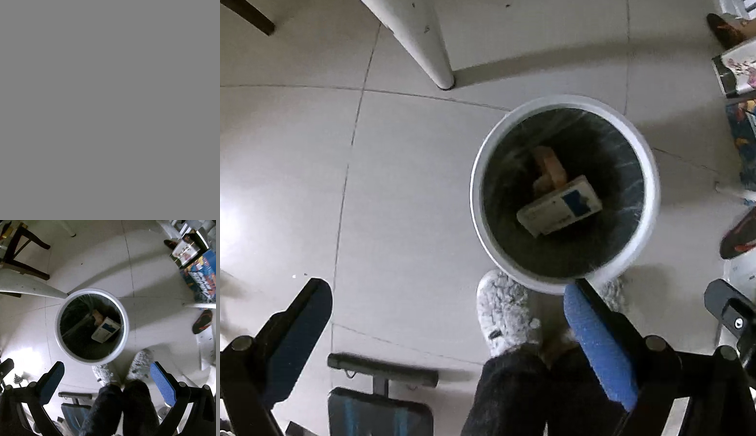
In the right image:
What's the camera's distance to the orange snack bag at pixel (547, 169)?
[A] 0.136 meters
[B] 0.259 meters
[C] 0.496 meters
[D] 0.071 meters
C
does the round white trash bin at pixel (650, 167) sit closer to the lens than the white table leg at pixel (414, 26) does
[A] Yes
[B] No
B
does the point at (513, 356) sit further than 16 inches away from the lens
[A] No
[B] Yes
B
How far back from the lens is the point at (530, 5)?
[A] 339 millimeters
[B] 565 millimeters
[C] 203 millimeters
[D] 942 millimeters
B
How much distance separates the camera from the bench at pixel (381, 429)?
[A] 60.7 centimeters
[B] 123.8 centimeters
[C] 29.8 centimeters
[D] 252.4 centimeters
A
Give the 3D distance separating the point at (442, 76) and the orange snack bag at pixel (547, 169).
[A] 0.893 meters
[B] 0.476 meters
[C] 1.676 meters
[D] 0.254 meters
D
